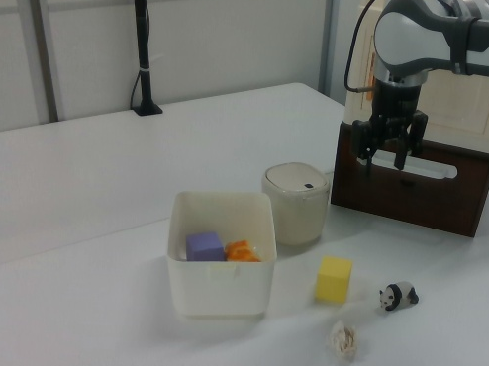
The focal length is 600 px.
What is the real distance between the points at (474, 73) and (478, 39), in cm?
4.1
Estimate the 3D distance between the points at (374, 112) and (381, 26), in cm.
20.8
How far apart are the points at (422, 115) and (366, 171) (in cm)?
13.5
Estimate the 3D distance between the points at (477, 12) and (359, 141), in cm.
27.1
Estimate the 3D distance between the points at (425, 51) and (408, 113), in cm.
21.4
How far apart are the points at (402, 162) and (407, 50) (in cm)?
32.1
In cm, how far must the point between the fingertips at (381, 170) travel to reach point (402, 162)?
4.0
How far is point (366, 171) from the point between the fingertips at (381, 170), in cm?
4.5
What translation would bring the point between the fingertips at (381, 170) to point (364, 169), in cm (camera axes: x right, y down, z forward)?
-3.3, 0.2, -3.3
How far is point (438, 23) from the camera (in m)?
0.741
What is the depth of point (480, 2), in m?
0.829
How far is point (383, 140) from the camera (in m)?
1.007
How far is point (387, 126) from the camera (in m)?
0.998
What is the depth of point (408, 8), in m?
0.768
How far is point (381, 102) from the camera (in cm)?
96.7
